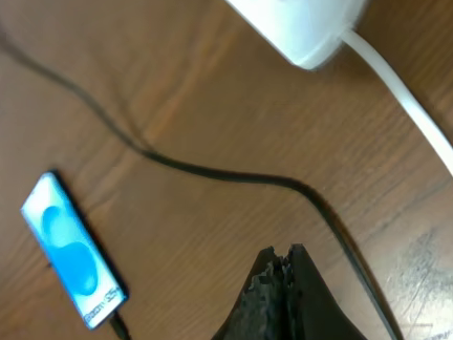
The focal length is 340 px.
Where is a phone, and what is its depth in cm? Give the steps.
Position in the image: (96, 291)
Edges: (35, 185), (109, 314)
Size in the image = sqrt((109 - 35)**2 + (314 - 185)**2) = 149 px
Physical size ~ 15.1 cm
Depth = focal length * physical size / size in the image = 340 * 15.1 / 149 = 34.5 cm
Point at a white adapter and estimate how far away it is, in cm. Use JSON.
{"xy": [299, 1], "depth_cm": 19.1}
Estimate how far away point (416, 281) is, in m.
0.199
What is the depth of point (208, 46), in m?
0.251
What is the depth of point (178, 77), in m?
0.266
